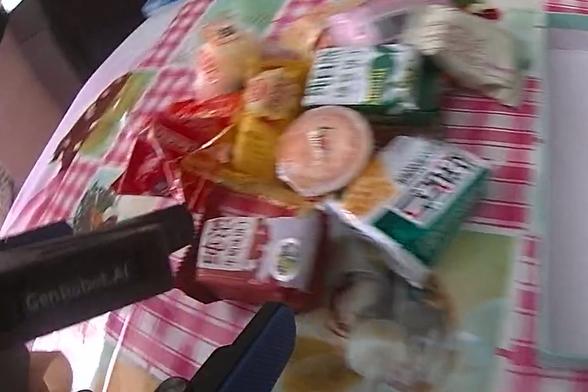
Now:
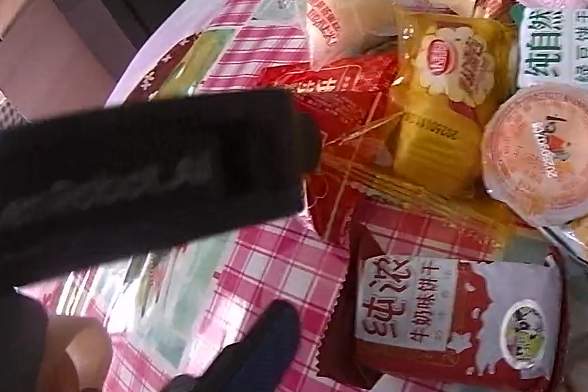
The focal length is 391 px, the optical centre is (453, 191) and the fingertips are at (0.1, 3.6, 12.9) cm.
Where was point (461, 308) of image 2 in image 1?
[254, 244]
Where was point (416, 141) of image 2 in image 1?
[244, 146]
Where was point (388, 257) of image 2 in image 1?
[222, 218]
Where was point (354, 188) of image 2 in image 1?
[210, 179]
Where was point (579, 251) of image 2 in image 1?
[340, 213]
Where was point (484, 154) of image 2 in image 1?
[278, 152]
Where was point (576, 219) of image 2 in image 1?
[334, 192]
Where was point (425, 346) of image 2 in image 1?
[232, 268]
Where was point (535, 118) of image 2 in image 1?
[310, 127]
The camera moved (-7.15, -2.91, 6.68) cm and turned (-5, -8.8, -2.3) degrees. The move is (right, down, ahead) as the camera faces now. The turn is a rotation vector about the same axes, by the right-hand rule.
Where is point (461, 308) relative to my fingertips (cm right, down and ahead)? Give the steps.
Same point in image 1: (254, 244)
Lens distortion: too large to triangulate
Depth ≈ 11.7 cm
Right of the camera = (x − centre x) × depth ÷ focal length = (461 − 453) × 11.7 ÷ 391 = 0.2 cm
Down from the camera = (y − centre y) × depth ÷ focal length = (308 − 191) × 11.7 ÷ 391 = 3.5 cm
From the fingertips = (right, down, depth) − fingertips = (0.2, 3.5, 11.7) − (0.1, 3.6, 12.9) = (0.1, -0.1, -1.2) cm
Between the fingers? yes
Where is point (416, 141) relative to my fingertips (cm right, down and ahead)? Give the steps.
Same point in image 1: (244, 146)
Lens distortion: too large to triangulate
Depth ≈ 13.6 cm
Right of the camera = (x − centre x) × depth ÷ focal length = (416 − 453) × 13.6 ÷ 391 = -1.3 cm
Down from the camera = (y − centre y) × depth ÷ focal length = (141 − 191) × 13.6 ÷ 391 = -1.7 cm
From the fingertips = (right, down, depth) − fingertips = (-1.3, -1.7, 13.6) − (0.1, 3.6, 12.9) = (-1.4, -5.3, 0.7) cm
Between the fingers? no
